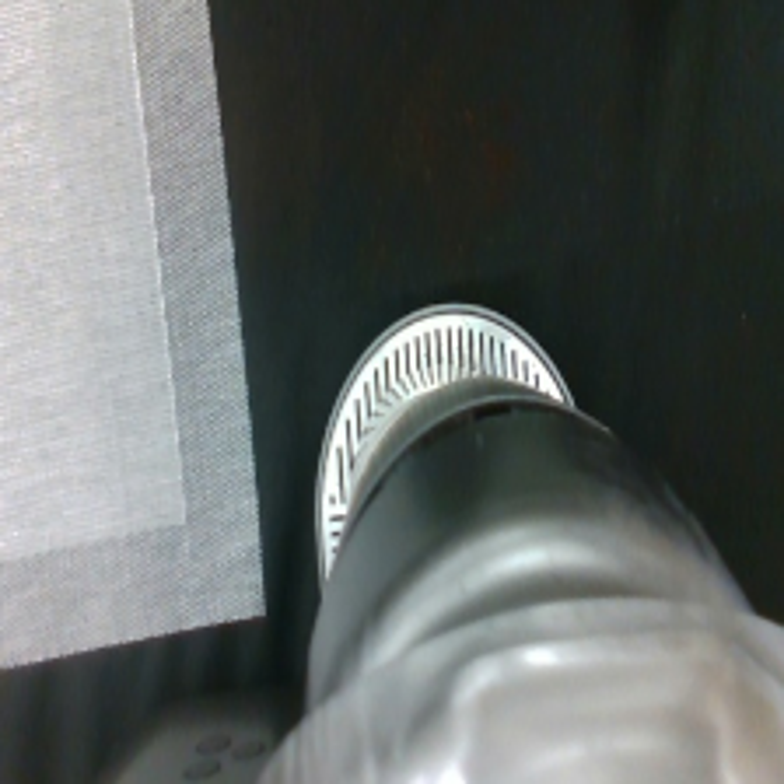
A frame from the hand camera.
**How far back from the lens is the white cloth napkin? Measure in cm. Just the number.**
48.8

